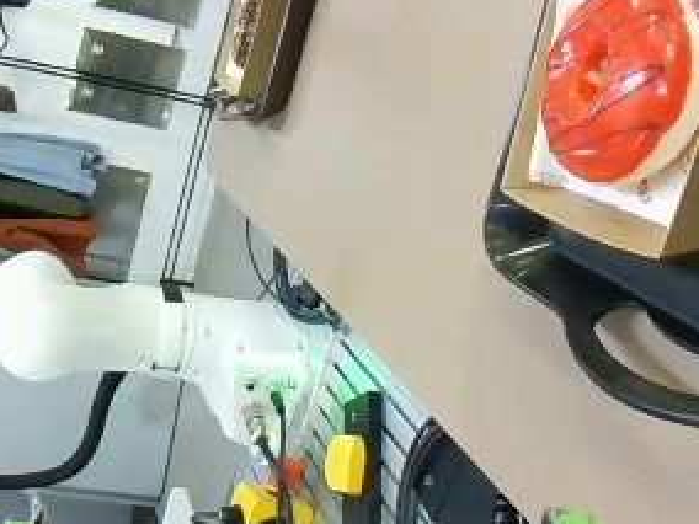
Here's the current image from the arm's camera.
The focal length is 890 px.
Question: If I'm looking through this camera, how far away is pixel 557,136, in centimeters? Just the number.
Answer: 38.9

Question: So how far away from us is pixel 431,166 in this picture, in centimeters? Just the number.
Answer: 58.6

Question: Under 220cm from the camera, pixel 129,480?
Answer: No

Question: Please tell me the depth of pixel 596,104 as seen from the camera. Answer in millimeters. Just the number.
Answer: 367

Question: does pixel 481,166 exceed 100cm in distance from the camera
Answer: No

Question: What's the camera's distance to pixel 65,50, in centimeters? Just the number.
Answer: 423.8

